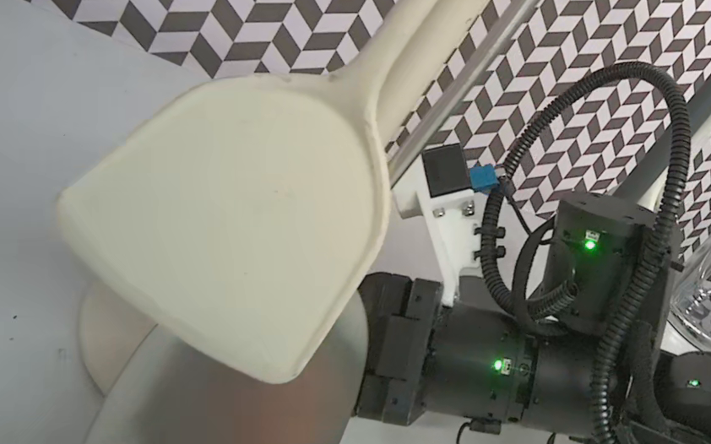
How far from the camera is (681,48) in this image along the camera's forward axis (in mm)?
589

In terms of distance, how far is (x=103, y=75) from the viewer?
0.487 m

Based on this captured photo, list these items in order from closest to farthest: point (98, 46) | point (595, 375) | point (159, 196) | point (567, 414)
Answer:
point (159, 196) < point (595, 375) < point (567, 414) < point (98, 46)

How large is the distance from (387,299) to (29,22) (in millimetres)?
346

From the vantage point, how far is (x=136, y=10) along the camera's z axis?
1.684 feet

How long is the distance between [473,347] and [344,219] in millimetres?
109

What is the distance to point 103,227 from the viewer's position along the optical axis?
0.229 m

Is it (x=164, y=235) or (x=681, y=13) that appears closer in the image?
(x=164, y=235)

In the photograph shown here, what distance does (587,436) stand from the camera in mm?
292

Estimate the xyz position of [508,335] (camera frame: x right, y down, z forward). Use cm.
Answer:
(7.9, 5.7, 29.4)

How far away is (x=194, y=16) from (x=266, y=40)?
2.16 inches

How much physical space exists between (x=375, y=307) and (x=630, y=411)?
0.134 meters

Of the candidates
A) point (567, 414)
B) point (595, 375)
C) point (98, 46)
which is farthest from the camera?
point (98, 46)

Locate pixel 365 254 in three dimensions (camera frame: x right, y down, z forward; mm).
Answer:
(6, 12, 234)

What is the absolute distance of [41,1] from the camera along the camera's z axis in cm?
50.7

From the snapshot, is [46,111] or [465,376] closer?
[465,376]

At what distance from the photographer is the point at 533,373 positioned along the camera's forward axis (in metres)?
0.288

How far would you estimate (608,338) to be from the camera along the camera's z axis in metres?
0.252

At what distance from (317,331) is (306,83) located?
0.088 meters

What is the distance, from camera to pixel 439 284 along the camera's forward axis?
29.8 cm

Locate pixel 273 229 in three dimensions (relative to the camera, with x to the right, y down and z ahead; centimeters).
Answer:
(-2.6, 0.2, 23.1)

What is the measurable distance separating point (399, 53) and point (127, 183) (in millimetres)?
99

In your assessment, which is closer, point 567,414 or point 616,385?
point 616,385
